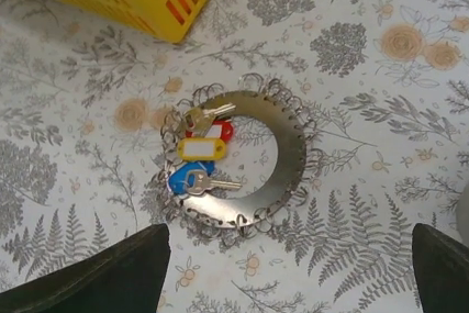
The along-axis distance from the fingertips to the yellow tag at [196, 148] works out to 20.5 cm.
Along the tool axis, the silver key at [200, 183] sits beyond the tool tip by 17.5 cm.
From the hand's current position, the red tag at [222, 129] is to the left.
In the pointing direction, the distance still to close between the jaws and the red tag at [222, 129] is 22.6 cm.
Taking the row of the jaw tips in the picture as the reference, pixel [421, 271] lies below it.
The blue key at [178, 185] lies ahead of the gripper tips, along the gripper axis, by 17.5 cm.
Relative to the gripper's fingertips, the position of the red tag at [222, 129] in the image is higher.
